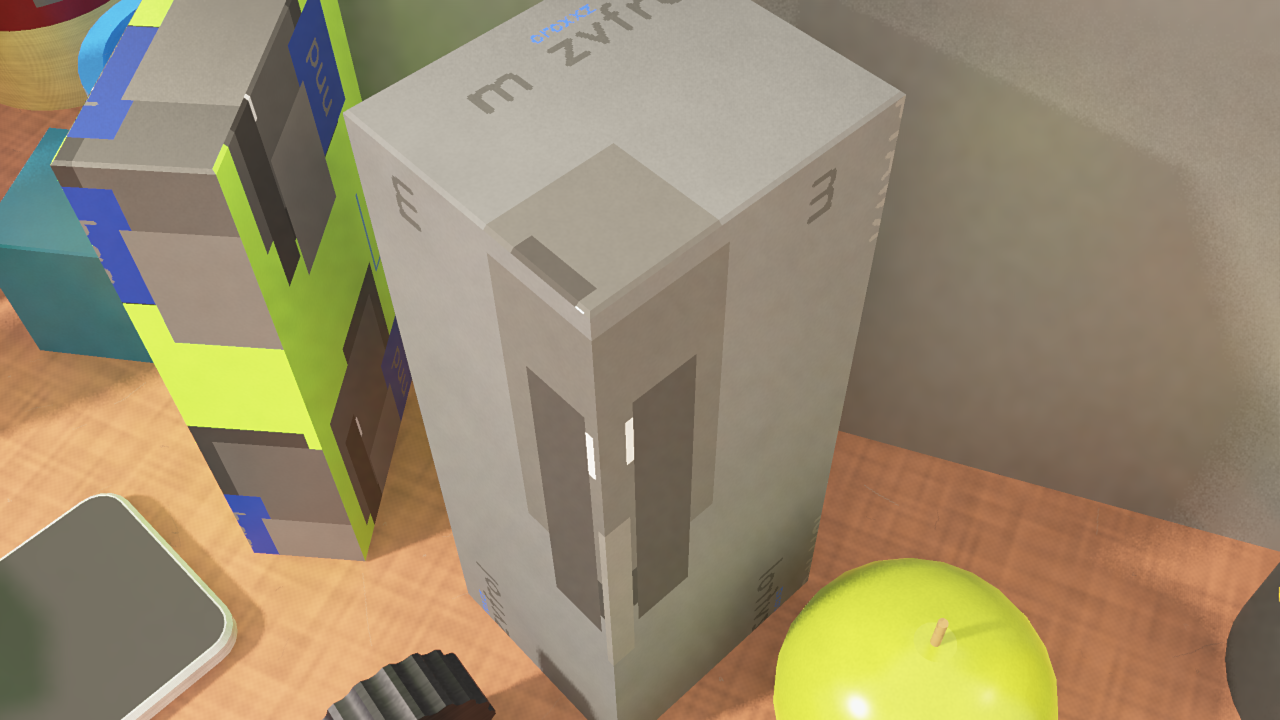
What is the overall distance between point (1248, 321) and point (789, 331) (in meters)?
0.140

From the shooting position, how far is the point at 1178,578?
1.235 ft

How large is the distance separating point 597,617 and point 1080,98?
0.163 m

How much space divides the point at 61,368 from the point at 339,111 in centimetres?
17.3

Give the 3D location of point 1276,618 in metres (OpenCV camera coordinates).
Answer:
(0.169, 0.069, 0.328)

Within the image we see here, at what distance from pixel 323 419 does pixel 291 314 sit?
0.040 m

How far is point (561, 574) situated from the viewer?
0.288 metres

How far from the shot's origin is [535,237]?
0.205 m

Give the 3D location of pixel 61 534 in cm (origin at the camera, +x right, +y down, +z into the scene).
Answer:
(-17.8, 5.4, 38.1)

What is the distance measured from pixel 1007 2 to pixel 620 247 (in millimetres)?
123

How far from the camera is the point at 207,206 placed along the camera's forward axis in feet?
0.856

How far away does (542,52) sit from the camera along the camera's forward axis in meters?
0.235

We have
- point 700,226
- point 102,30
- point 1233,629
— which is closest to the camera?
point 700,226

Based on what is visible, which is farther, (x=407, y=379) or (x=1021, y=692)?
(x=407, y=379)

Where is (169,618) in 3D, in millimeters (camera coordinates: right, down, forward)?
(-138, 76, 363)

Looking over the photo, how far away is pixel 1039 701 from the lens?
0.295 meters

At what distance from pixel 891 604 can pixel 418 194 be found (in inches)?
6.20

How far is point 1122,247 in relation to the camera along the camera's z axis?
0.312 m

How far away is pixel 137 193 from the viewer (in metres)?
0.260

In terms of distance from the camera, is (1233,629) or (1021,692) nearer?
(1021,692)

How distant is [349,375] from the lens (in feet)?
1.159

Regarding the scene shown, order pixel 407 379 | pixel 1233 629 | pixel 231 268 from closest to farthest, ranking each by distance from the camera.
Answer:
pixel 231 268, pixel 1233 629, pixel 407 379
